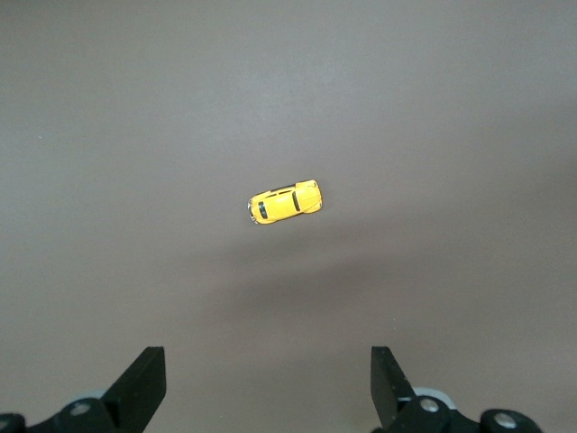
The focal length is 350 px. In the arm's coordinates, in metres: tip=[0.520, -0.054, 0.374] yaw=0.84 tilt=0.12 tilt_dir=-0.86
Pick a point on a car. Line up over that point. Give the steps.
Car: pixel (271, 207)
Spot straight below the gripper: (287, 212)
Error right in the image ≈ -0.022 m
Error up in the image ≈ 0.010 m
Image right, in the arm's axes = (cos(yaw), sin(yaw)) = (cos(0.84), sin(0.84)) = (0.667, 0.745)
Image up, in the arm's axes = (-sin(yaw), cos(yaw)) = (-0.745, 0.667)
Move = error right × image right + error up × image up = -0.022 × (0.667, 0.745) + 0.010 × (-0.745, 0.667) = (-0.022, -0.010) m
Target = tip + move = (0.520, -0.054) + (-0.022, -0.010) = (0.498, -0.064) m
Distance to move = √((-0.022)² + (-0.010)²) = 0.024 m
Already lined up (within 0.02 m)? 0.024 ≥ 0.02, so no
